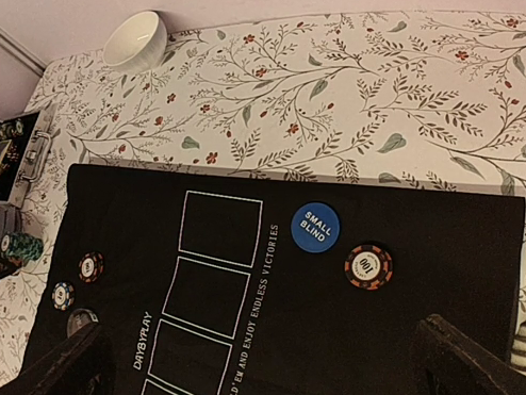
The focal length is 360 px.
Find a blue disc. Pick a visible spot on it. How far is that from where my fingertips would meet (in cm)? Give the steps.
Where the fingertips would meet: pixel (263, 344), depth ≈ 9.3 cm
Blue disc: pixel (315, 227), depth ≈ 34.4 cm
Ahead = object depth - fingertip depth = 34.4 - 9.3 = 25.1 cm
Right of the fingertips ≈ 5.3 cm
Down from the fingertips ≈ 1.4 cm
Total distance = √(ahead² + right² + down²) = √(25.1² + 5.3² + 1.4²) = 25.7 cm
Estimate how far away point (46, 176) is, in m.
0.596
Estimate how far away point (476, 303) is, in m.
0.258
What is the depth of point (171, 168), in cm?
46.9
